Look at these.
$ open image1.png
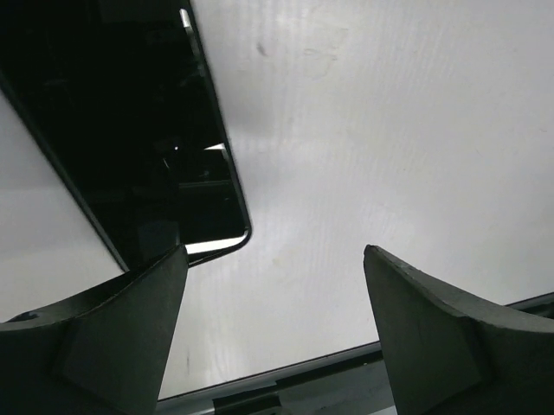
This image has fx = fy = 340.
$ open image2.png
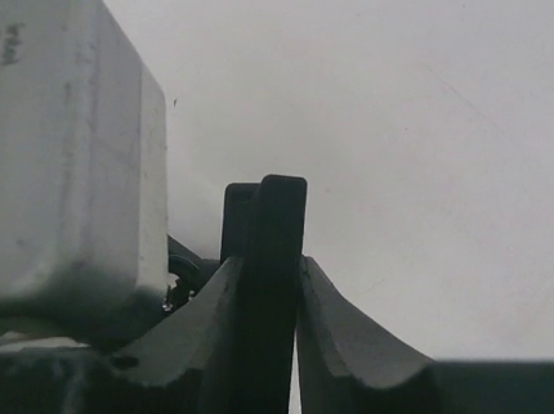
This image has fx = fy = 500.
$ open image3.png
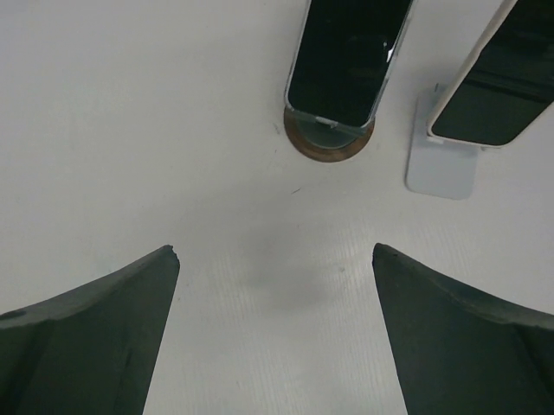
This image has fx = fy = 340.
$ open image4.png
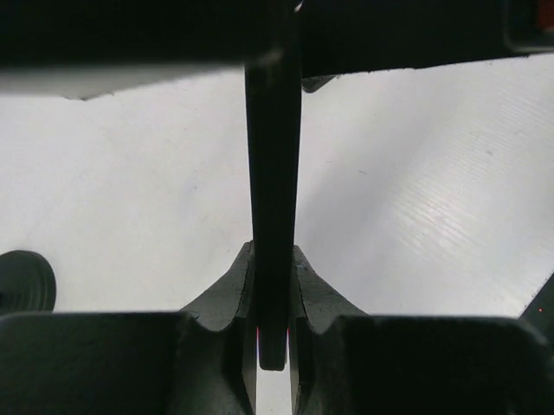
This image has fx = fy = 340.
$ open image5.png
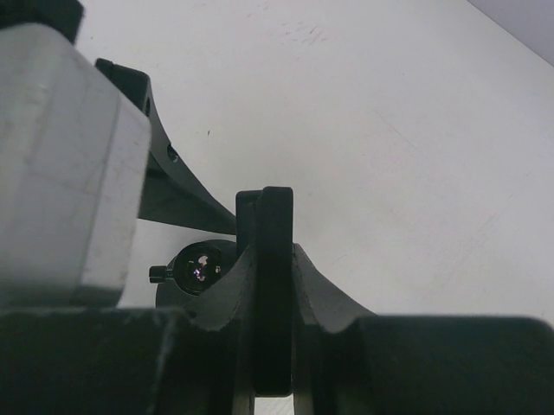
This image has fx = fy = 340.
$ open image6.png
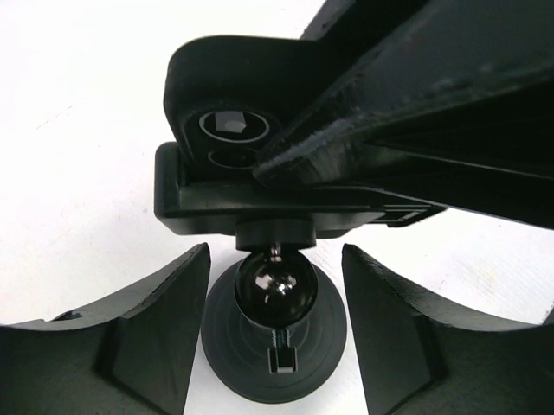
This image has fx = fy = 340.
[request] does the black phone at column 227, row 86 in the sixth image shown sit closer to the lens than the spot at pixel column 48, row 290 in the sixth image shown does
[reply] yes
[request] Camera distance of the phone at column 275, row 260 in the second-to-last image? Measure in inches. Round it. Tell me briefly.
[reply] About 5 inches.
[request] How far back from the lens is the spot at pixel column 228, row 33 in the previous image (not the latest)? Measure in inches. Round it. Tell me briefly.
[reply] 17 inches.
